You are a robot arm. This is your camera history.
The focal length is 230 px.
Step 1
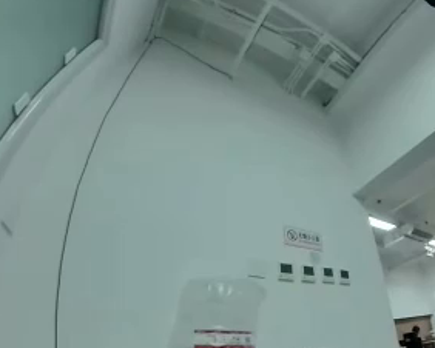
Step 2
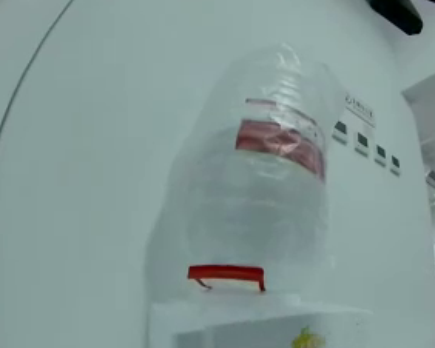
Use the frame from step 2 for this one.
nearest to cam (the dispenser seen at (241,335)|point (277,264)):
The dispenser seen at (241,335)
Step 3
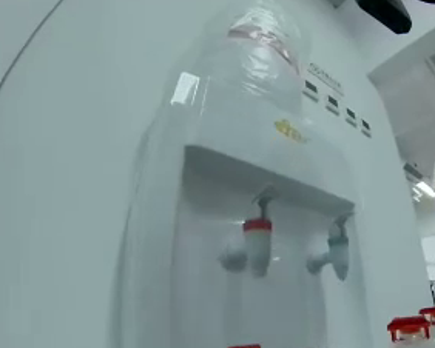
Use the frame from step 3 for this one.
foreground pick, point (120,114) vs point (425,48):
Point (120,114)
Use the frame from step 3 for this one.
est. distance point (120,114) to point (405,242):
1.19 metres
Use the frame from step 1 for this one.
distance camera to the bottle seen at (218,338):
0.59 metres
